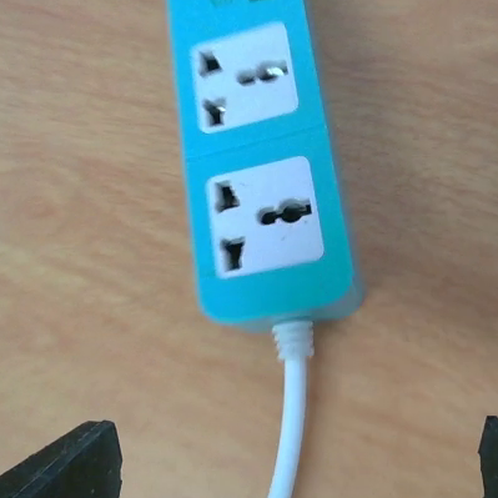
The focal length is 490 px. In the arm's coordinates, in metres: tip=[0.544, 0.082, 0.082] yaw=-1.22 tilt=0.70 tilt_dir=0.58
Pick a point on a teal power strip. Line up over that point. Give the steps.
Teal power strip: pixel (270, 231)
Spot straight below the gripper: (340, 421)
Offset right in the image ≈ -0.016 m
Offset up in the image ≈ 0.057 m
Image right, in the arm's axes = (cos(yaw), sin(yaw)) = (cos(-1.22), sin(-1.22)) = (0.344, -0.939)
Image up, in the arm's axes = (-sin(yaw), cos(yaw)) = (0.939, 0.344)
Move = offset right * image right + offset up * image up = -0.016 * (0.344, -0.939) + 0.057 * (0.939, 0.344) = (0.048, 0.035) m
Target = tip + move = (0.544, 0.082) + (0.048, 0.035) = (0.592, 0.117) m
Length of the move = sqrt(0.048^2 + 0.035^2) = 0.059 m
Lined up before moving (within 0.02 m)? 0.059 >= 0.02, so no
